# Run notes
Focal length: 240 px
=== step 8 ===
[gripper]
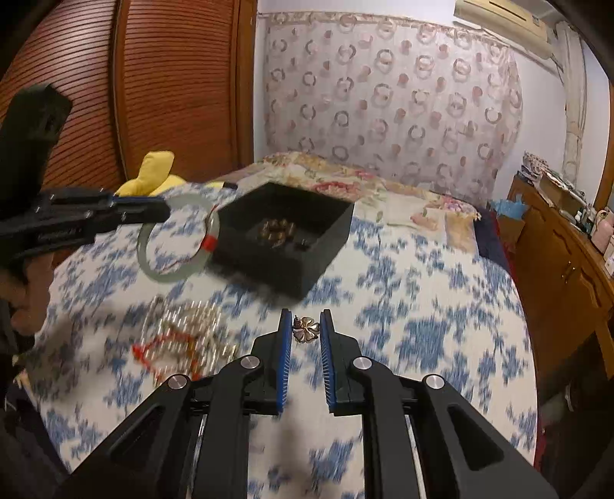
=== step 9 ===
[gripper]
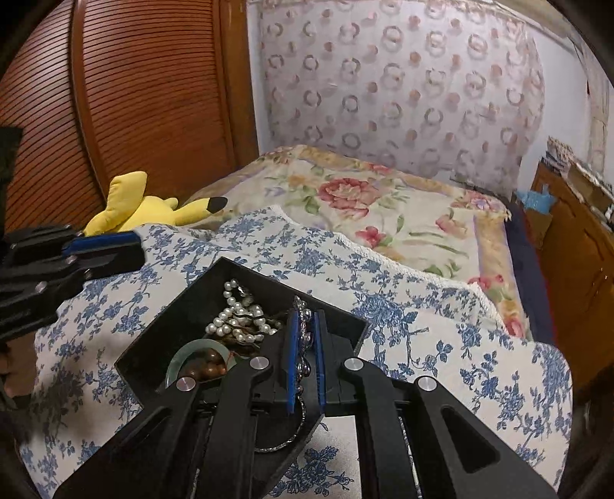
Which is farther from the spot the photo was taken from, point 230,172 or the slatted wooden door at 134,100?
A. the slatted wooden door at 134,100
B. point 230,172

B

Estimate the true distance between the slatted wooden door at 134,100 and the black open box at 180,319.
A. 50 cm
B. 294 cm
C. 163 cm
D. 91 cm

D

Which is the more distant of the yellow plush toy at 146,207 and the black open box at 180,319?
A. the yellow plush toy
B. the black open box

A

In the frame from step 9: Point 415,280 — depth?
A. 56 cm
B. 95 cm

A

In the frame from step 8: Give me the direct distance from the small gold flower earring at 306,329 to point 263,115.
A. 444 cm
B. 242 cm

B

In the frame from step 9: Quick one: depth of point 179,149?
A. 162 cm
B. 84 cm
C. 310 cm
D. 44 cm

B

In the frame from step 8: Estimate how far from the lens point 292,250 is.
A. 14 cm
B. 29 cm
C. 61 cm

B

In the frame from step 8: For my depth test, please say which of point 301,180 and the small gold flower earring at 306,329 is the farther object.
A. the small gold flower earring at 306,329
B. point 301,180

B

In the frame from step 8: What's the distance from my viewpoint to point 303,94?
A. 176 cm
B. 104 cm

A

